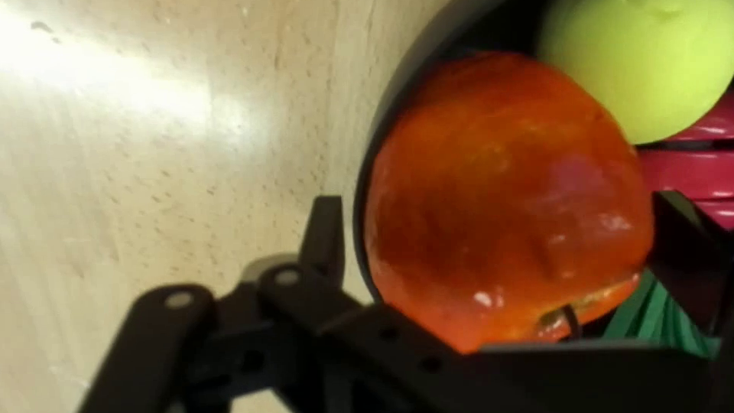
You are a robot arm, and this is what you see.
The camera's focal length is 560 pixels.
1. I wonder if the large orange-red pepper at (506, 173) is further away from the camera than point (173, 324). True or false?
true
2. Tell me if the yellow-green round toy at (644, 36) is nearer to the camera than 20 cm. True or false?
true
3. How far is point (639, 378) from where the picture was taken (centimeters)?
about 8.4 cm
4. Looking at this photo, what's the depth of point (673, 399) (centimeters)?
about 8.0 cm
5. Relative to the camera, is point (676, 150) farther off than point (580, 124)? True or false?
true
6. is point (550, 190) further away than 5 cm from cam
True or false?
true
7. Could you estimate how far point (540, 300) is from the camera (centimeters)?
about 13.0 cm
